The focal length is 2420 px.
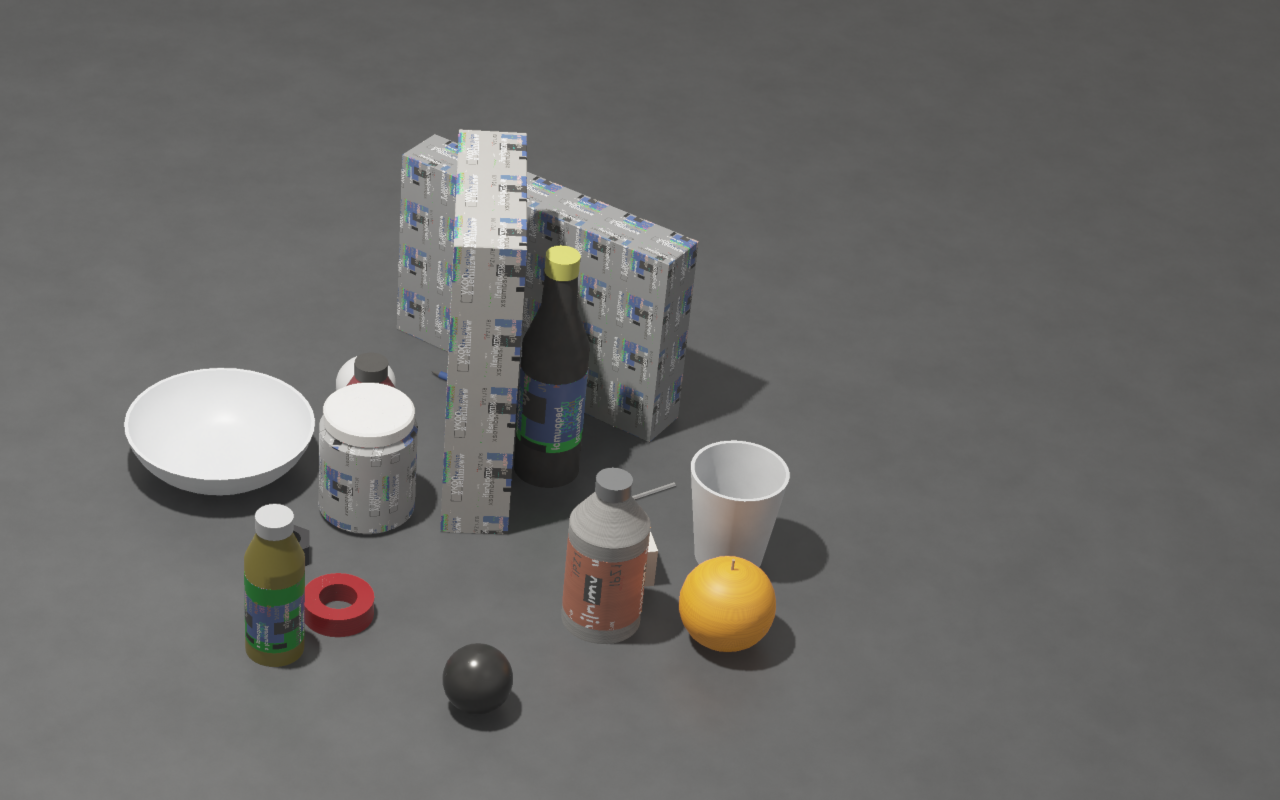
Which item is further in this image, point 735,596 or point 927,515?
point 927,515

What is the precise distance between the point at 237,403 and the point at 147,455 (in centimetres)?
10.9

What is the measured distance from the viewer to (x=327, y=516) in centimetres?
211.6

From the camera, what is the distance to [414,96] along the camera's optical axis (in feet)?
9.05

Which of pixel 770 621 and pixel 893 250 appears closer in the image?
pixel 770 621

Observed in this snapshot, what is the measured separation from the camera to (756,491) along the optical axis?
2127 mm

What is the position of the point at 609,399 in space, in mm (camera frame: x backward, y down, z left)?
(-2263, 0, 29)

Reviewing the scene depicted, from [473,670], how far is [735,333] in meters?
0.63

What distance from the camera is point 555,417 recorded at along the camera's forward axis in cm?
214.6

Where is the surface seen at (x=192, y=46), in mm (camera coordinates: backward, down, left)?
(-2811, -411, 520)

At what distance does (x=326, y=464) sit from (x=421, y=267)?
302mm

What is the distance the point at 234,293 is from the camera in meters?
2.40

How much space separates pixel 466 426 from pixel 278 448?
22.2 cm

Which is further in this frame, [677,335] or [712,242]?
[712,242]

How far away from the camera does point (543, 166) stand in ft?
8.72

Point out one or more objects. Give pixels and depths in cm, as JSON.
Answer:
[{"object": "bottle", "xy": [274, 590], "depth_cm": 192.2}, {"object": "jar", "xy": [367, 458], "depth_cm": 206.1}]

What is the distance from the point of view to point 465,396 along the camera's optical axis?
6.701ft

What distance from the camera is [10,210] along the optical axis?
249.2 cm
